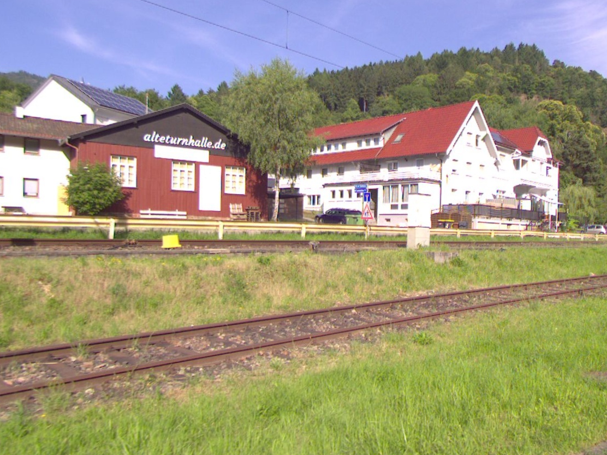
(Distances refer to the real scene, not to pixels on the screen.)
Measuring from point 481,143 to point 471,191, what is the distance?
4.88 m

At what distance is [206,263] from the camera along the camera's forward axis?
10.7m

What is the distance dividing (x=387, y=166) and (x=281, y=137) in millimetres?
19109

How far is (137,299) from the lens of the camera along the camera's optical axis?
8.81 m

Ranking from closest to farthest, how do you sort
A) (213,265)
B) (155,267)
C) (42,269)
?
1. (42,269)
2. (155,267)
3. (213,265)

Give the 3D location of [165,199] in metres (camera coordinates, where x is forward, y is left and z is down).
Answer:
(37.03, 9.17, -1.80)

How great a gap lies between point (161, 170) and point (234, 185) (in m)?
5.30

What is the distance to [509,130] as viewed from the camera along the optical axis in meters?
59.5

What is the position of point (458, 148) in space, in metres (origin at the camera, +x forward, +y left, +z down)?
(48.12, -13.97, -6.85)

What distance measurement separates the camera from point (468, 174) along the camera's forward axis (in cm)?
4925

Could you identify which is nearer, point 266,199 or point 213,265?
point 213,265

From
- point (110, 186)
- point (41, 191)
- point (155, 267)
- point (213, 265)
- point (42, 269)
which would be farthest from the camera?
point (41, 191)

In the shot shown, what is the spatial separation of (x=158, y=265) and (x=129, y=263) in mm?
488

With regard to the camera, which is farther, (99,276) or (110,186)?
(110,186)

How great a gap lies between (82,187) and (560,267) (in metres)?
26.1

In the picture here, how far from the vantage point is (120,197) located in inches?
1404

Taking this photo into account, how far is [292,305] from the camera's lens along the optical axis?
32.4ft

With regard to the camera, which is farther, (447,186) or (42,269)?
(447,186)

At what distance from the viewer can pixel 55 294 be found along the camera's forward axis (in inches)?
331

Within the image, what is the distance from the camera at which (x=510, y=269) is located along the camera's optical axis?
1673 cm

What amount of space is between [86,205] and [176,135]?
7.82 m

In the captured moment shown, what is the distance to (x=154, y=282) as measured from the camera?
9.42m

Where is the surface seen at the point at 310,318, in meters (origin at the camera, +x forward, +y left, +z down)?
(9.00, -0.13, 1.46)
